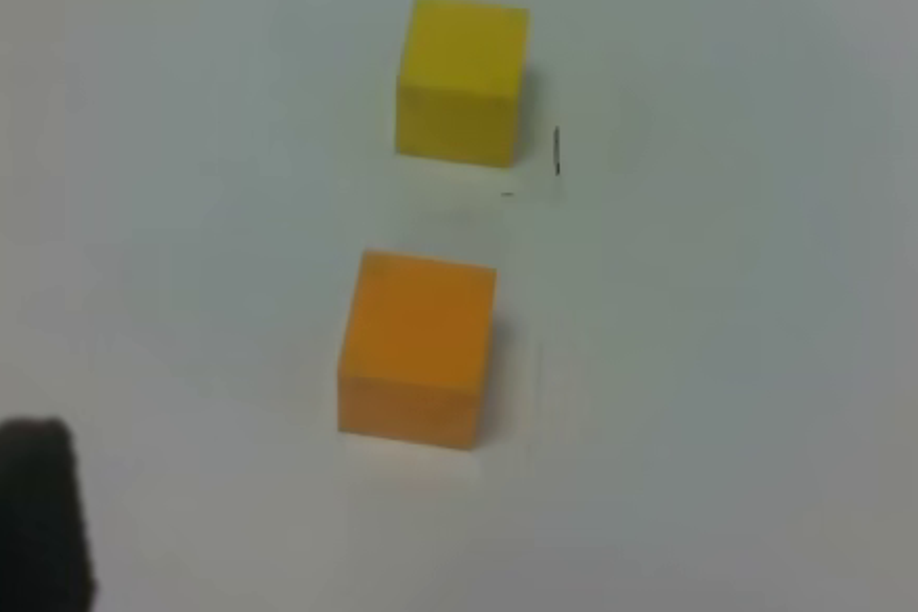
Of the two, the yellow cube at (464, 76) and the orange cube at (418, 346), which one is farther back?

The yellow cube

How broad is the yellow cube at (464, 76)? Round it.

~0.04 meters

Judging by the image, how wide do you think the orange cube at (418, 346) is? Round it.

~0.04 meters

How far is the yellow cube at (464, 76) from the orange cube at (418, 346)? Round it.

~0.10 meters

